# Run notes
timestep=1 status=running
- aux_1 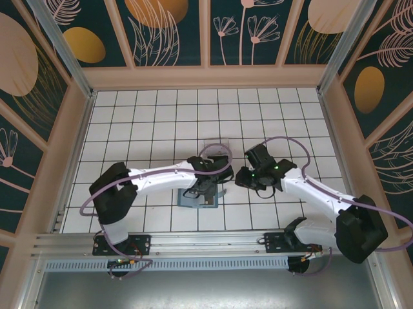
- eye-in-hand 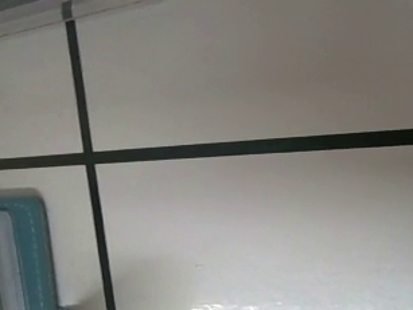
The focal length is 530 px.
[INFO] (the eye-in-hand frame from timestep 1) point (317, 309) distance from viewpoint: 15 cm
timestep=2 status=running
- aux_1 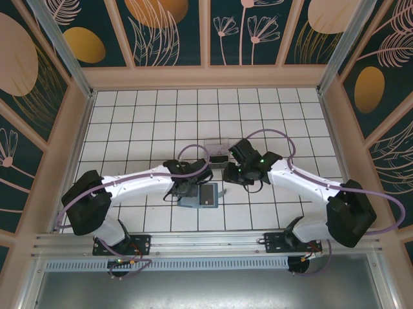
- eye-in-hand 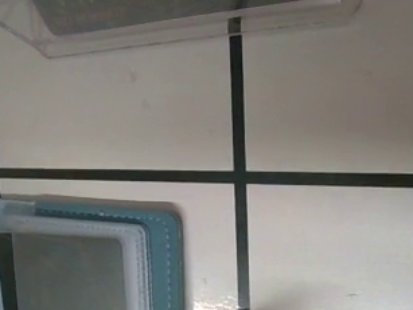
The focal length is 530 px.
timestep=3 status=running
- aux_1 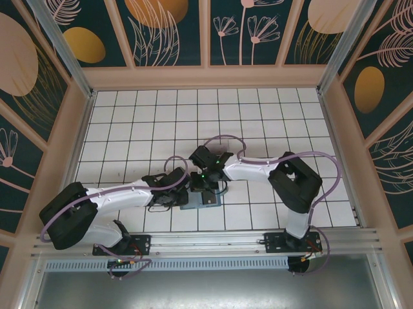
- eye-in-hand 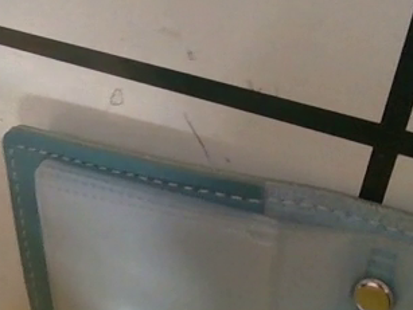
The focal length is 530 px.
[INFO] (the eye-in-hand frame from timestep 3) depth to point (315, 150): 9 cm
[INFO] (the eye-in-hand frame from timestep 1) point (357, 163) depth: 14 cm
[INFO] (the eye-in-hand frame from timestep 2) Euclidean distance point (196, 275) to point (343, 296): 5 cm
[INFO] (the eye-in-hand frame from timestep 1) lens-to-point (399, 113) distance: 13 cm
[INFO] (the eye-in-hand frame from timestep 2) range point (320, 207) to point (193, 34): 6 cm
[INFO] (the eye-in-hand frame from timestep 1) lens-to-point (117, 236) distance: 17 cm
